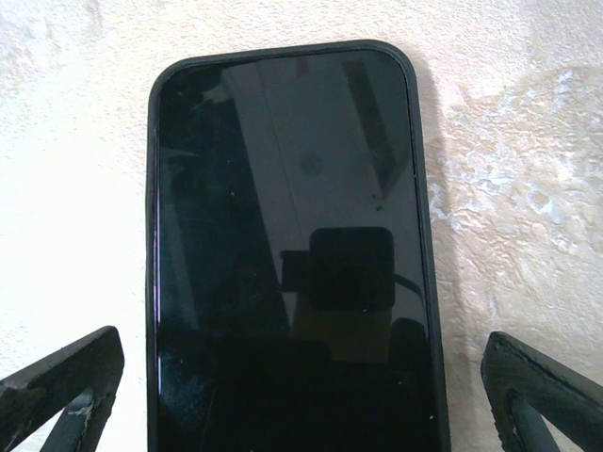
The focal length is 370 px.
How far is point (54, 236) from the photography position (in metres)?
0.112

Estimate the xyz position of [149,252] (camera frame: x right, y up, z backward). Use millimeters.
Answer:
(-41, -8, -101)

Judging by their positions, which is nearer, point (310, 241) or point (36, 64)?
point (310, 241)

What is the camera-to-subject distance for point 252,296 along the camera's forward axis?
97mm

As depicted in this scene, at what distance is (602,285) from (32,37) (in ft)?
0.606

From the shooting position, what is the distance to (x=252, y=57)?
0.104 meters

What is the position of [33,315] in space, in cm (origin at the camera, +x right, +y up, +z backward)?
(-8.0, -2.8, -11.0)

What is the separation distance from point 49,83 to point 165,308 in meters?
0.083

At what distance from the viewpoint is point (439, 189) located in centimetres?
10.3

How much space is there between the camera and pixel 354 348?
93 mm

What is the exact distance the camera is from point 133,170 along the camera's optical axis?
11.2 centimetres

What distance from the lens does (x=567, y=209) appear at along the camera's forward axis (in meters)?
0.099

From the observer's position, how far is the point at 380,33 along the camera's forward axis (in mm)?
109

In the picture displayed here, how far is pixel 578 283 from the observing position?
97 mm

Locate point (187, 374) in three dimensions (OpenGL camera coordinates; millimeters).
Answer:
(-30, -40, -97)

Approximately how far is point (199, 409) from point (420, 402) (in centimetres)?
5.6

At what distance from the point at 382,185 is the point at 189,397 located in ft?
0.247

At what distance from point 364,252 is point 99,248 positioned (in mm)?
78

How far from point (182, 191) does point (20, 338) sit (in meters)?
0.067
